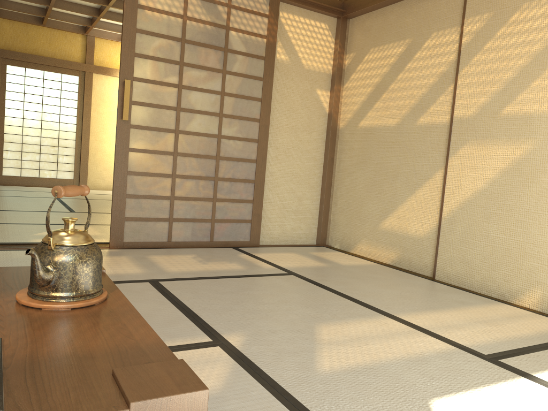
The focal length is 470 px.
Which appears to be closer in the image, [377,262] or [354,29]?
[377,262]

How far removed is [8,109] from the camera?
27.7 ft

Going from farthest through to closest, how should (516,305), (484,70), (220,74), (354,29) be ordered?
(354,29) > (220,74) > (484,70) > (516,305)

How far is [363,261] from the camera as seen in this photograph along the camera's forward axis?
13.1 feet

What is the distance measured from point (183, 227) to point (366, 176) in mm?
1698

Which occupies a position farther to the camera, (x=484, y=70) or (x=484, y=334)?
(x=484, y=70)

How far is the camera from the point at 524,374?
1871 mm

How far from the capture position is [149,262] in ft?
10.8

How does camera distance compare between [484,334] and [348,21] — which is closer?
[484,334]

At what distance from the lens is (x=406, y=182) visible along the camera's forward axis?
390 centimetres

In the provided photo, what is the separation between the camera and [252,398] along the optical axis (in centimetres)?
149

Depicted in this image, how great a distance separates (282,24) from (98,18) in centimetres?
473

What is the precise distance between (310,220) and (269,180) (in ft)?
2.05

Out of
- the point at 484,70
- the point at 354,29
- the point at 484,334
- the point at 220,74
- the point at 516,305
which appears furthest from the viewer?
the point at 354,29

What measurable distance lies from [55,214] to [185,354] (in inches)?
162

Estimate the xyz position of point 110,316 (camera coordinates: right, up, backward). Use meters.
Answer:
(-0.39, -0.26, -1.13)

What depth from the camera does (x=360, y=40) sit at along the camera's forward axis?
14.7 ft

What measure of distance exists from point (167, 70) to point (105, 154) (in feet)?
20.0

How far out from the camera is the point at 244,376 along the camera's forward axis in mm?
1638

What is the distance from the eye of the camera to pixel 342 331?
2193 mm

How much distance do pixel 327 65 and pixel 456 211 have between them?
6.58ft

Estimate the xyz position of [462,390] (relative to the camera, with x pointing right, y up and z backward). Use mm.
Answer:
(663, -653, -1672)

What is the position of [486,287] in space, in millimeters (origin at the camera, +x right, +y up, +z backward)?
(1439, -557, -3219)
